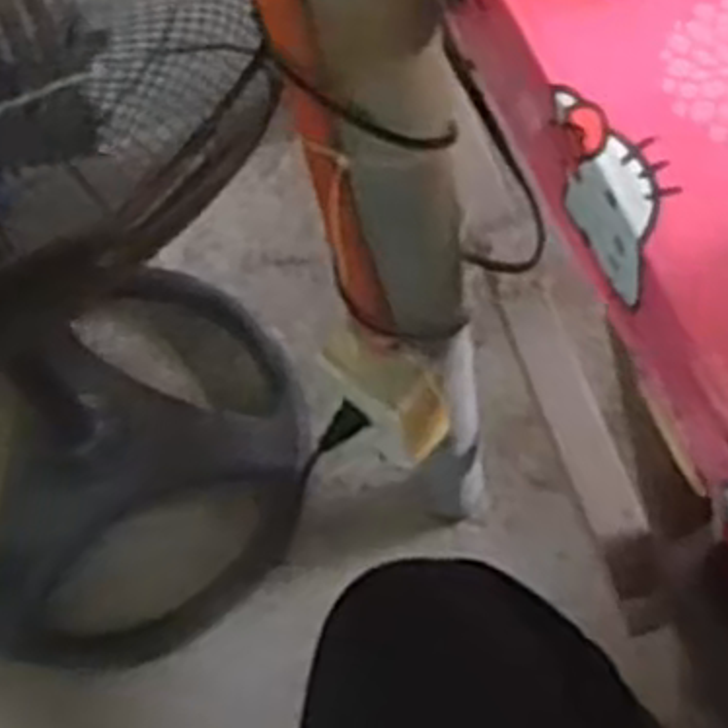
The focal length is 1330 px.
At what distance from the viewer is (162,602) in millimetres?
1274

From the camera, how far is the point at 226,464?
4.105 feet

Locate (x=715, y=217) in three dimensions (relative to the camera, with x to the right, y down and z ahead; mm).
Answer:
(124, -52, 457)

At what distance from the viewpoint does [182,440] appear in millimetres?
1255

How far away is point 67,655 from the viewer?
1281 millimetres

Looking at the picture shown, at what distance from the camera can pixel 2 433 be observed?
1.280 meters

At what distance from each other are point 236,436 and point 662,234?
82.4 centimetres

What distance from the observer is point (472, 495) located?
1.273 meters

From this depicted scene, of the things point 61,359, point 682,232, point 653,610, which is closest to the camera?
point 682,232

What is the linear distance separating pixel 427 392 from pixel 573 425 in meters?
0.241

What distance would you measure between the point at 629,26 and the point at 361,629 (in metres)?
0.325

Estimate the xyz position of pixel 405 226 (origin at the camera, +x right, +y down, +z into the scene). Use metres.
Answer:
(0.023, -0.076, 0.731)

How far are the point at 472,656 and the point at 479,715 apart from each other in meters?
0.028

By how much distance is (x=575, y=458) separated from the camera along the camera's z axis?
1078 mm

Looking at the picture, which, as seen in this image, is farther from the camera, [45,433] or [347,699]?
[45,433]

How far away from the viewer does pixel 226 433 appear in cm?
124.5

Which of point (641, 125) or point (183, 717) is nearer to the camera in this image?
point (641, 125)

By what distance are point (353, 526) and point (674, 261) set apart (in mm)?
911

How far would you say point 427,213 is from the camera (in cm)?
72.3

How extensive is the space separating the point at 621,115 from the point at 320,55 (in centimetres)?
16.9

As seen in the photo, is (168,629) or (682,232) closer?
(682,232)

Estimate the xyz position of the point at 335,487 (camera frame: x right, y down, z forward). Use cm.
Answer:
(-2.7, 12.2, 133.3)

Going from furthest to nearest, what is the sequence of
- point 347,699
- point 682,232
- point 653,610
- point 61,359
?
point 61,359, point 653,610, point 347,699, point 682,232
